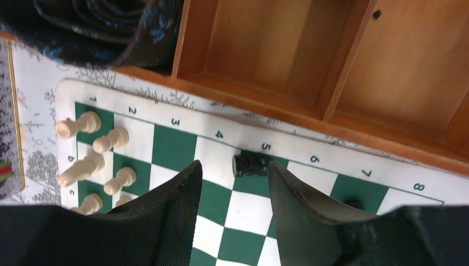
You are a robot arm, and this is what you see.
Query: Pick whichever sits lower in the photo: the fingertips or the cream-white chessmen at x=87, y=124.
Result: the fingertips
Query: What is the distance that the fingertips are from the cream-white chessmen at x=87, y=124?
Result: about 131 millimetres
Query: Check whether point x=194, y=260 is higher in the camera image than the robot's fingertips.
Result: no
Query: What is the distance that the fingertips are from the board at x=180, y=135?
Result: about 65 millimetres
